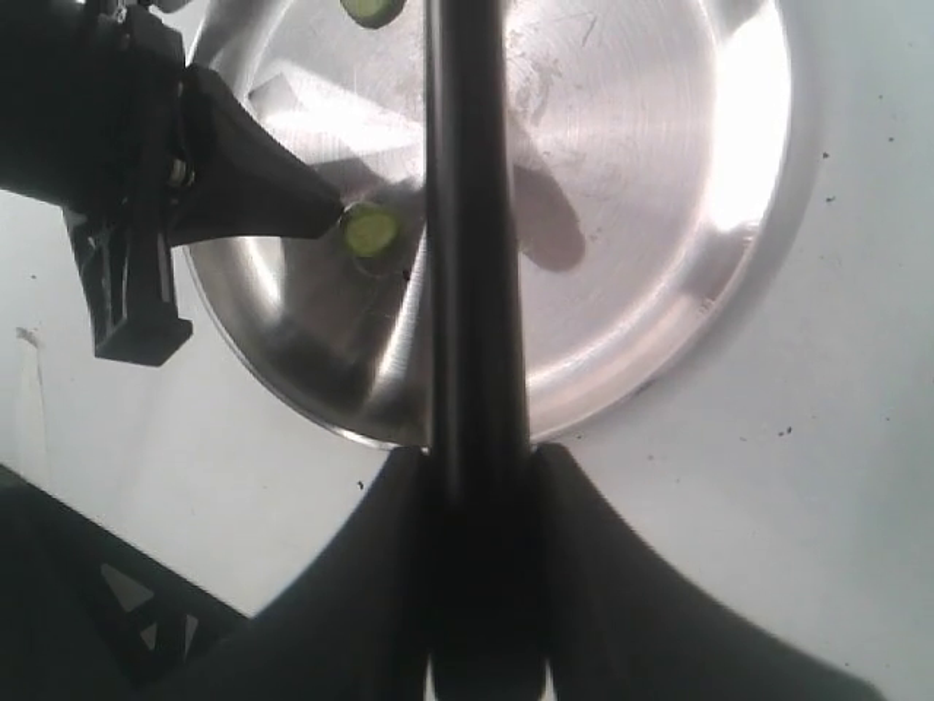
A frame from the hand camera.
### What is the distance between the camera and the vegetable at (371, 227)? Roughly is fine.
31 centimetres

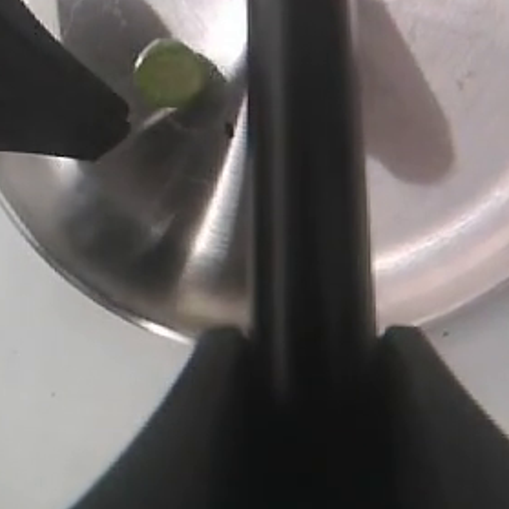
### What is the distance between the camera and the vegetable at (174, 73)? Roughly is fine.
31 centimetres

